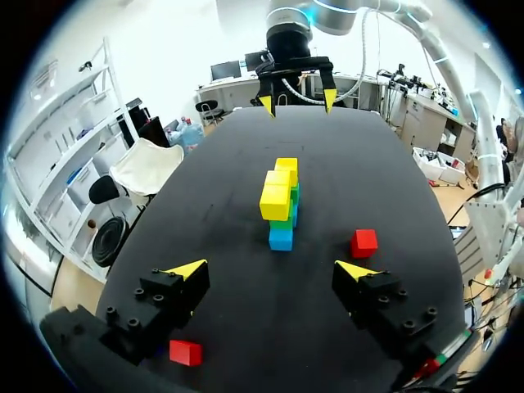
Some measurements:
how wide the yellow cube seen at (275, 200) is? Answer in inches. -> approximately 1.3in
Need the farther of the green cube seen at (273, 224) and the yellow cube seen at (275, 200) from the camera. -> the green cube
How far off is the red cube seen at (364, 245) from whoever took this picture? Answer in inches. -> approximately 7.9in
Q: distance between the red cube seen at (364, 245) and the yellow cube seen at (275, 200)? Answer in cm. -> approximately 13.4cm
